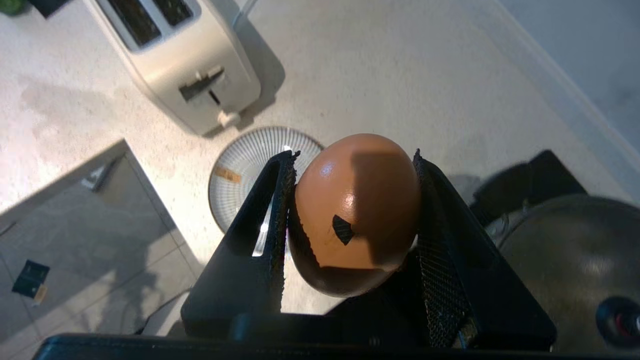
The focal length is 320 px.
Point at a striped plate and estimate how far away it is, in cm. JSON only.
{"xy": [250, 169], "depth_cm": 47.9}
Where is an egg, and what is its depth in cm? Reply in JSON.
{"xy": [356, 214], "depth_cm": 9.1}
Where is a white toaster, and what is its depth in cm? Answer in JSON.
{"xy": [185, 65], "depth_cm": 35.0}
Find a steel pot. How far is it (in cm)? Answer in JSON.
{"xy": [565, 265], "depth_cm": 35.1}
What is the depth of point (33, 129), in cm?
49.7
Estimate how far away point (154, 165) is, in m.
0.491
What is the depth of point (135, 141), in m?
0.497
